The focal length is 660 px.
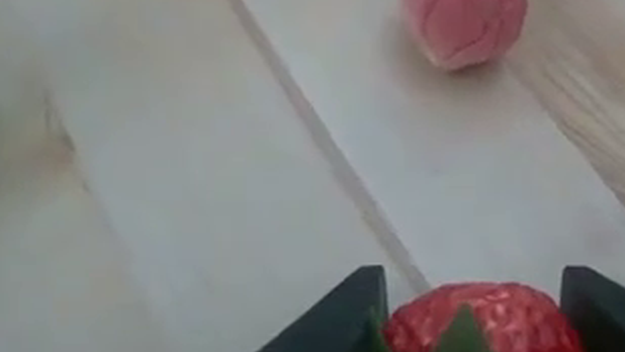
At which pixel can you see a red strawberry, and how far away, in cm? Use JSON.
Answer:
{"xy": [482, 342], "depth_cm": 7.8}

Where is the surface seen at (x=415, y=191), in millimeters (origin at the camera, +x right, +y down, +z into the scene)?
(20, 3, 125)

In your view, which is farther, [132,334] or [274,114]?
[274,114]

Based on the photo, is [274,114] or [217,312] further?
[274,114]

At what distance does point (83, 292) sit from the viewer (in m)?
0.115

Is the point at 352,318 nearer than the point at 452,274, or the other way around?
the point at 352,318

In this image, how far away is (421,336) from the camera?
8.5 cm

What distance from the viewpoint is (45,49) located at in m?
0.144

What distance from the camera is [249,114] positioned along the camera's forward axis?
0.135 metres

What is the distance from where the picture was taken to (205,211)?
12.3cm

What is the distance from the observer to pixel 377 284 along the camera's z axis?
3.85 inches

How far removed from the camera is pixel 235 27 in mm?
148

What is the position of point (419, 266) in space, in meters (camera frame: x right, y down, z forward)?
(0.019, 0.016, 0.117)

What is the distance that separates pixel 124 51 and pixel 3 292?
5.4cm

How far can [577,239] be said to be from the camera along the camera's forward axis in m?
0.119

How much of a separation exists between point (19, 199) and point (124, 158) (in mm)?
19

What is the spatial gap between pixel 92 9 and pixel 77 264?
0.199 ft

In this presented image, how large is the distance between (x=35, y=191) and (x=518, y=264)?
0.088 meters
